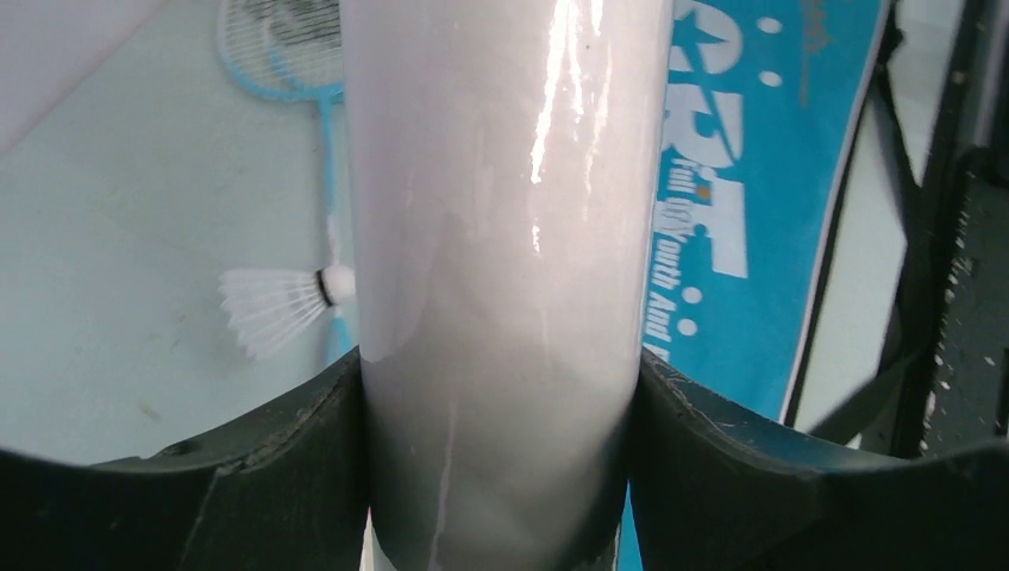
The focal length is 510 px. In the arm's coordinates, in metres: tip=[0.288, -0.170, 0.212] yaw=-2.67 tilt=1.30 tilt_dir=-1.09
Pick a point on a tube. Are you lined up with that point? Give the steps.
Tube: at (500, 237)
Spot straight below the gripper: (501, 348)
Gap right in the image ≈ 0.003 m
Gap up in the image ≈ -0.004 m
Image right, in the arm's axes = (cos(yaw), sin(yaw)) = (cos(-2.67), sin(-2.67)) = (-0.891, -0.454)
Image up, in the arm's axes = (-sin(yaw), cos(yaw)) = (0.454, -0.891)
Move = gap right · image right + gap up · image up = 0.003 · (-0.891, -0.454) + (-0.004) · (0.454, -0.891) = (-0.004, 0.002) m
New position = tip + move = (0.288, -0.170) + (-0.004, 0.002) = (0.284, -0.168) m
Length of the move = √((-0.004)² + 0.002²) = 0.004 m
Lined up (within 0.02 m)? 0.004 < 0.02, so yes
